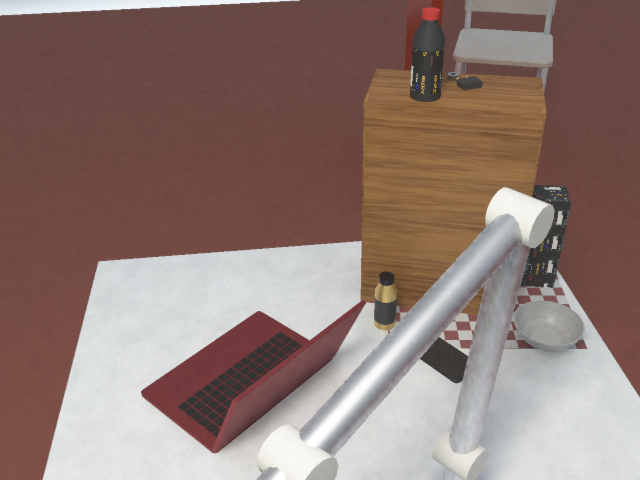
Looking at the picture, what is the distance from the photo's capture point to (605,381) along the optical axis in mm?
1324

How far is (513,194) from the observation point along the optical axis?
80.4 cm

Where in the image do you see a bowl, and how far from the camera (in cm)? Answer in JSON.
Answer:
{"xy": [548, 325], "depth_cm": 144.6}

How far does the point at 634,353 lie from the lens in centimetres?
227.2

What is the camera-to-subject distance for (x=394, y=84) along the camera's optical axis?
1.34 m

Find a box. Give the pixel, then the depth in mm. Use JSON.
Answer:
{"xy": [551, 246], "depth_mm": 1497}

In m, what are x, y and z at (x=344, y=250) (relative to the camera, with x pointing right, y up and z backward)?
(0.058, -0.025, -1.691)

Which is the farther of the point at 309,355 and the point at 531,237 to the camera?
the point at 309,355

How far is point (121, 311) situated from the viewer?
1.52m

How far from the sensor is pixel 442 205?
1.36m

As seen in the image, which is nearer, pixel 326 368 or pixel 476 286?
pixel 476 286

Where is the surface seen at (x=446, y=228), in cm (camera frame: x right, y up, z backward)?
(24.6, 2.2, -138.5)

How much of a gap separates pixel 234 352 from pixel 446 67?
3374 millimetres

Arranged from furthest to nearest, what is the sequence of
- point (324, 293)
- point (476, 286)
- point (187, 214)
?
1. point (187, 214)
2. point (324, 293)
3. point (476, 286)

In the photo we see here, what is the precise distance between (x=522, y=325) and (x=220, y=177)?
2.09 metres

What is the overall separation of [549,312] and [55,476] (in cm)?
97.5

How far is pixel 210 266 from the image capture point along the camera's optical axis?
164.8cm

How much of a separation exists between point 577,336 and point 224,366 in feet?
2.25

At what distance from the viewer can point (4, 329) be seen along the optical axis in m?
2.43
